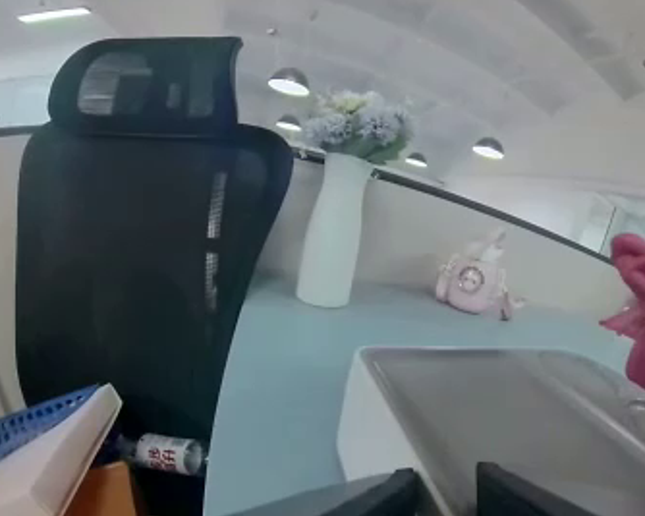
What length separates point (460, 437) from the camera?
10.9 cm

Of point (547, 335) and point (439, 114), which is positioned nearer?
point (547, 335)

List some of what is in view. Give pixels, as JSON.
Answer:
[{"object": "black office chair", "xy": [138, 229]}]

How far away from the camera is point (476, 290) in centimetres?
55.0

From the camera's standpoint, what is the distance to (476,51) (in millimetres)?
3192

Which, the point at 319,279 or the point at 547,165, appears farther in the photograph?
the point at 547,165

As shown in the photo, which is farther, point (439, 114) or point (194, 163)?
point (439, 114)

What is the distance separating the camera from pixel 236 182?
0.468 meters

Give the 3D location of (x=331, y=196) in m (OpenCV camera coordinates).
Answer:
(0.011, -0.096, 0.471)

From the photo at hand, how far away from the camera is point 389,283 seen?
692 mm

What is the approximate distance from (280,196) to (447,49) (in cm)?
430.5

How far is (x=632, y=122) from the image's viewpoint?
2.238m

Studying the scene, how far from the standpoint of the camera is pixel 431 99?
4447 mm

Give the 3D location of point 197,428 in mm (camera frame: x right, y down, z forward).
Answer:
(-228, 268, 461)

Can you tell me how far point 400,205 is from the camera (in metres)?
0.650

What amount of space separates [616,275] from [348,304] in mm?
1168

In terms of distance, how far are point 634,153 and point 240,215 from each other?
434.4 cm

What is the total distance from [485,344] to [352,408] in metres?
0.369
